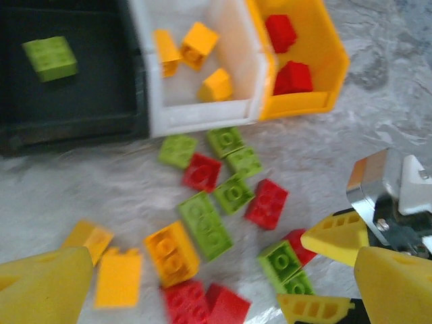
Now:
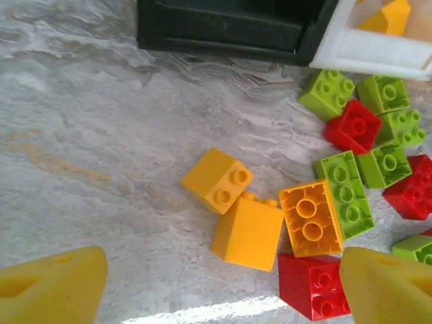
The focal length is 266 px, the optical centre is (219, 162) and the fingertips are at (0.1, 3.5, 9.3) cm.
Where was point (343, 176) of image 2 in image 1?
[201, 212]
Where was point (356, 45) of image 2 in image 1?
[182, 115]
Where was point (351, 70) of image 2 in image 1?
[189, 131]
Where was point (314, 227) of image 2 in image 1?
[174, 259]
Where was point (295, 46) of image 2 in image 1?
[131, 128]
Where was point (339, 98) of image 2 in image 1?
[183, 154]
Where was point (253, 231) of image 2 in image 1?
[116, 279]
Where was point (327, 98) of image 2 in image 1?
[173, 157]
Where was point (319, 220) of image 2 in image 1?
[177, 254]
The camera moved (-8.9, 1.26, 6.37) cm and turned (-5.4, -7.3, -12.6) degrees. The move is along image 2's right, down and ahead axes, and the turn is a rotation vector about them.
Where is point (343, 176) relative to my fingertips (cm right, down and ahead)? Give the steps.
Same point in image 1: (201, 212)
Lens distortion: small
Corrected for the turn = (201, 212) rotated by (5.4, 7.3, 12.6) degrees = (227, 185)
Parallax in x = 227 - 343 = -116 px
Pixels from centre = 227 - 219 = 8 px
Depth = (focal length * move right - pixels from centre * move ahead) / parallax = (266 * (-8.9) - 8 * 6.37) / (-116) = (-2367.4 - 50.96) / (-116) = -2418.36 / (-116) = 20.8 cm
Right of the camera ≈ 9.9 cm
Down from the camera ≈ 1.1 cm
From the fingertips = (right, down, depth) - fingertips = (9.9, 1.1, 20.8) - (0.1, 3.5, 9.3) = (9.8, -2.4, 11.5) cm
If I closed now, would that point be between the fingertips? no
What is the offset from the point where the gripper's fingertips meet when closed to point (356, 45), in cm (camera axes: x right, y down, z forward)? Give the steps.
Same point in image 1: (182, 115)
Lens distortion: small
Corrected for the turn = (182, 115) rotated by (5.4, 7.3, 12.6) degrees = (229, 86)
Parallax in x = 229 - 356 = -127 px
Pixels from centre = 229 - 219 = 10 px
Depth = (focal length * move right - pixels from centre * move ahead) / parallax = (266 * (-8.9) - 10 * 6.37) / (-127) = (-2367.4 - 63.7) / (-127) = -2431.1 / (-127) = 19.1 cm
Right of the camera ≈ 10.0 cm
Down from the camera ≈ -8.5 cm
From the fingertips = (right, down, depth) - fingertips = (10.0, -8.5, 19.1) - (0.1, 3.5, 9.3) = (9.9, -12.0, 9.8) cm
If I closed now, would that point be between the fingertips? no
